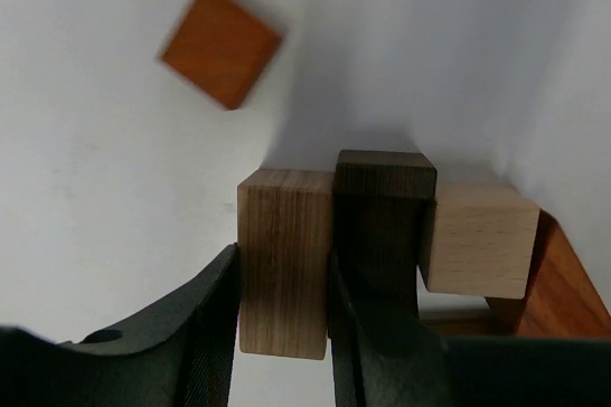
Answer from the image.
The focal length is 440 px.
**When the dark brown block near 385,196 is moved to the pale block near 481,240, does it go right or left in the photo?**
right

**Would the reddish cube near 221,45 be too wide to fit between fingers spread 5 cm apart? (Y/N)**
N.

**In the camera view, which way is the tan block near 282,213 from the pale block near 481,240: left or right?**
left

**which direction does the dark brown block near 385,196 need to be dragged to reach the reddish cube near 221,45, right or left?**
left

